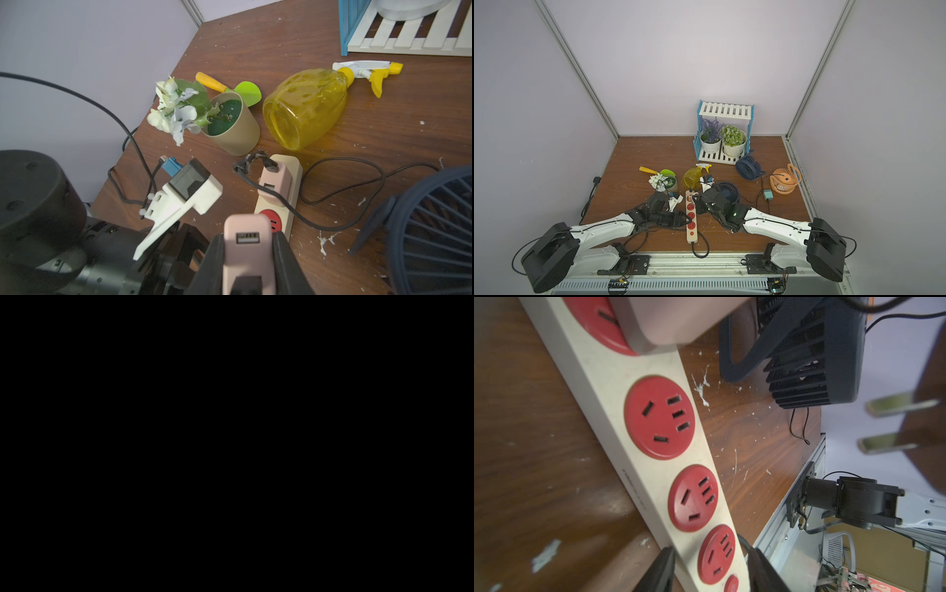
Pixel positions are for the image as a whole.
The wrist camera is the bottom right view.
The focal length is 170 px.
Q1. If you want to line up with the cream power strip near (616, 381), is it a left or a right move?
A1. Left.

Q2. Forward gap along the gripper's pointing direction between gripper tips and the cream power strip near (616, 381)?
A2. The cream power strip near (616, 381): 12 millimeters.

